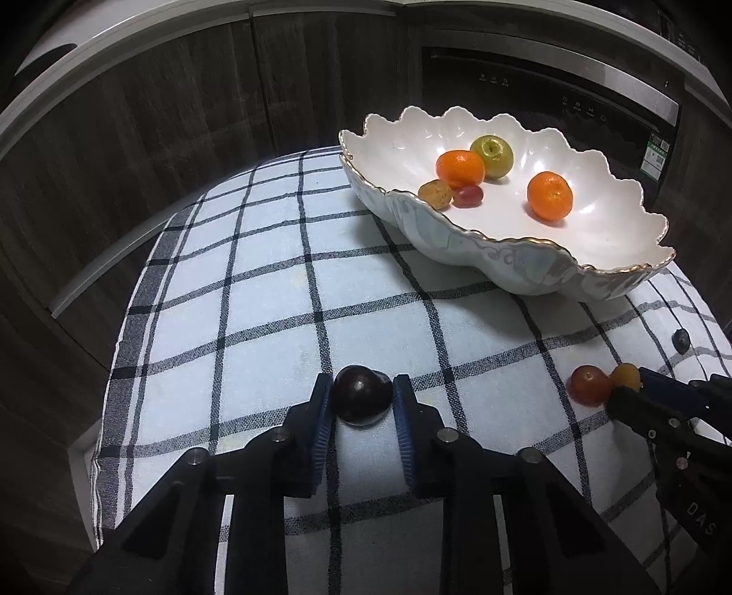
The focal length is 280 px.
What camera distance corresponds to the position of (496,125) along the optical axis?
25.4 centimetres

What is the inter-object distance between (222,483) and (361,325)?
0.11m

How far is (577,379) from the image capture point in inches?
4.48

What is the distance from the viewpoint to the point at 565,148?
0.22 m

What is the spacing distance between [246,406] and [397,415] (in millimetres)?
75

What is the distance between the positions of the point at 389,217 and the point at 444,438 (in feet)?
0.41

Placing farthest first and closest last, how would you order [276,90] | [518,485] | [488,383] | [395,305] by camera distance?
[276,90]
[395,305]
[488,383]
[518,485]

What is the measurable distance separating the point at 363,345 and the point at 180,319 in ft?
0.41

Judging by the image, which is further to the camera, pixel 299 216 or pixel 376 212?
pixel 299 216

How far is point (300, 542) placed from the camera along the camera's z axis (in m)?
0.09

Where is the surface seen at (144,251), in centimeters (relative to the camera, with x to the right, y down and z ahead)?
(-41.9, -11.7, 41.2)

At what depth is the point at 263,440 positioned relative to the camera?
2.94 inches

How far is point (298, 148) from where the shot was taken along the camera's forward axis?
0.52 meters

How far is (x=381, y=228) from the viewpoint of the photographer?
21.5cm

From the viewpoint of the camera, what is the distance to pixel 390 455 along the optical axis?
0.367 ft

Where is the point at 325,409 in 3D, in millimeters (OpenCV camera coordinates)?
(-14, 36, 98)

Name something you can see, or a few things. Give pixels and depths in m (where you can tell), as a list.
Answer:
- red tomato-like fruit [590, 383]: 0.107 m
- scalloped white bowl [609, 275]
- green fruit [492, 156]: 0.227 m
- yellow-brown fruit [626, 375]
- dark plum-like fruit [361, 400]: 0.110 m
- checked cloth [275, 297]: 0.173 m

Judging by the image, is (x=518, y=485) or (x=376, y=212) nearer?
(x=518, y=485)
